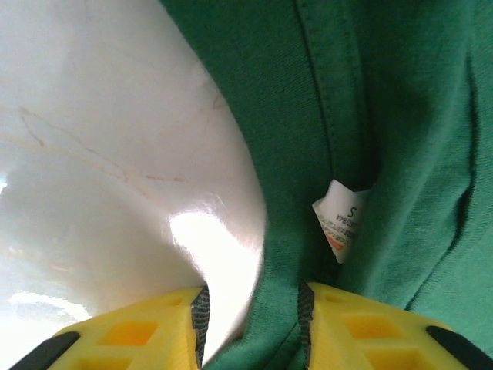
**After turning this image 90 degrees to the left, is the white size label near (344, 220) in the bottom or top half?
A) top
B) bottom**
A)

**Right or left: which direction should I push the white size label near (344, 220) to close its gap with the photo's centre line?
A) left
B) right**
A)

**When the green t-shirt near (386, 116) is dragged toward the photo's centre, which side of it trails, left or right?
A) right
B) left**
A)

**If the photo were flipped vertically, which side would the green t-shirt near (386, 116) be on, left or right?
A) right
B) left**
A)

